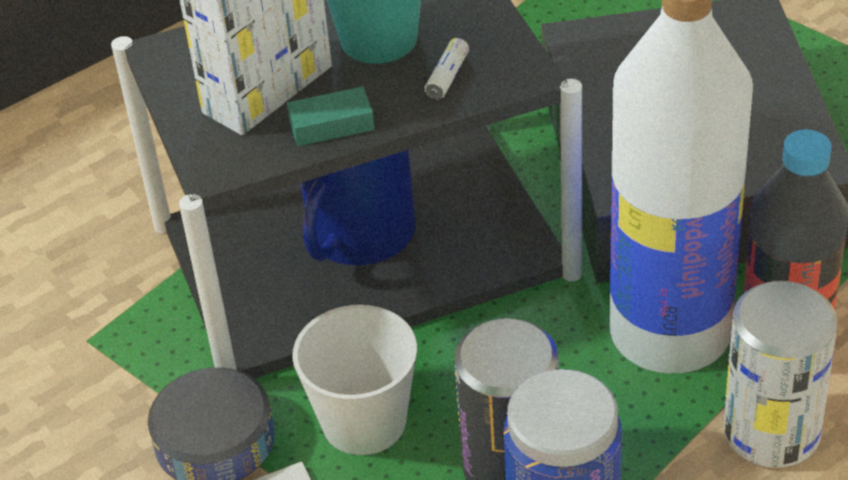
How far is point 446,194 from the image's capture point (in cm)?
143.6

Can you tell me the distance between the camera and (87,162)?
1.51 metres

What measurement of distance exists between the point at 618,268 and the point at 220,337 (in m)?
0.28

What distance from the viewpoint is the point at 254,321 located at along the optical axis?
135.4 centimetres

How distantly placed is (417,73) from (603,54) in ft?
0.77

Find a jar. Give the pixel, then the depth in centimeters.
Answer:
(562, 429), 109.7 centimeters

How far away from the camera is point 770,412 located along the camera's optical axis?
1.20 meters

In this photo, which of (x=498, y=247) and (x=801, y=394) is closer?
(x=801, y=394)

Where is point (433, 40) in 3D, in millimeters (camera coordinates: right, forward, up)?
(7, 1296, 140)

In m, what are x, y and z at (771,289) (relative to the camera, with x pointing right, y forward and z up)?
(0.226, 1.198, -0.032)

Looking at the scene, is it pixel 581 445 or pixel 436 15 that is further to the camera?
pixel 436 15

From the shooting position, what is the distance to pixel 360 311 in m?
1.27

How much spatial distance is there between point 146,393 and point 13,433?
9.8cm

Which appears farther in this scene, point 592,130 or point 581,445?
point 592,130

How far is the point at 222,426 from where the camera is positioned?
1256 millimetres

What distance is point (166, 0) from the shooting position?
1.70 metres

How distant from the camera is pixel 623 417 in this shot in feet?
4.21

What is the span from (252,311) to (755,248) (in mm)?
374
